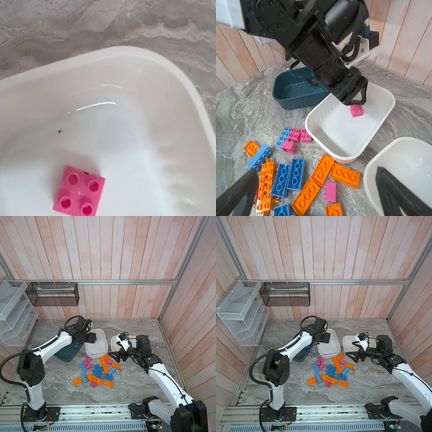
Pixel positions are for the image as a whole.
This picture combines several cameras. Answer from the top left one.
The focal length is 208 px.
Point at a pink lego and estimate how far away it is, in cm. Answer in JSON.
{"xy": [78, 194], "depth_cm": 15.4}
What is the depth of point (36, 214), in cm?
16.4
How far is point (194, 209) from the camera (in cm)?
15.9
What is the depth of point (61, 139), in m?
0.17
